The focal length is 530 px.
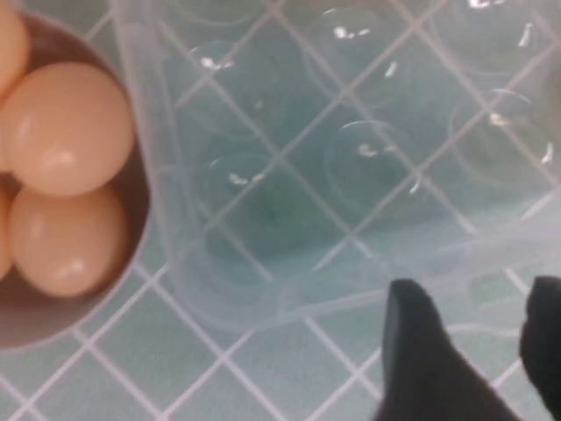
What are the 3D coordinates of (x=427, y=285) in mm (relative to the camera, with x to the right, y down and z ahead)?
(72, 32, 249)

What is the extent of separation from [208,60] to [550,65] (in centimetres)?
15.3

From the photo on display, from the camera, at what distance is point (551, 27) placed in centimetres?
23.6

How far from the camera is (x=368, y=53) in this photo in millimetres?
239

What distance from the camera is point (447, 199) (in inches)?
9.50

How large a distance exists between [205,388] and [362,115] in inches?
5.76

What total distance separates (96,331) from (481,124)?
200 mm

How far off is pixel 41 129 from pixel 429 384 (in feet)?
0.49

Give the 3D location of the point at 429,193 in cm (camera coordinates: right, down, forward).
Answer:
(7.1, -1.0, 24.1)

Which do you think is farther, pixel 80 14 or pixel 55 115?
pixel 80 14

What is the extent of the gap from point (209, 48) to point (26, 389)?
7.11 inches

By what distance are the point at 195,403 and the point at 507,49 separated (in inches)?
8.47

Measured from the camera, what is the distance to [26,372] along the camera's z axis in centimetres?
25.1

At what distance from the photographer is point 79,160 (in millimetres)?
177

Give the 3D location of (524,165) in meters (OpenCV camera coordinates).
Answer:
(0.113, -0.023, 0.240)

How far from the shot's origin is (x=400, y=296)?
0.351 feet

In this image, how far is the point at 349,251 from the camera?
0.24 metres

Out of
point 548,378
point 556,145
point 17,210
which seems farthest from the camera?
point 556,145

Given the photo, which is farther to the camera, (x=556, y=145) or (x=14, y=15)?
(x=556, y=145)

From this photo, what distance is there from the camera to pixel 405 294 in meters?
0.11

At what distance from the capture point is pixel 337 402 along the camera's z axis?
0.25 m

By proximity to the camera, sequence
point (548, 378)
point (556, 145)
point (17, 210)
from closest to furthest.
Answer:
point (548, 378) < point (17, 210) < point (556, 145)

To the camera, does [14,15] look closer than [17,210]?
Yes
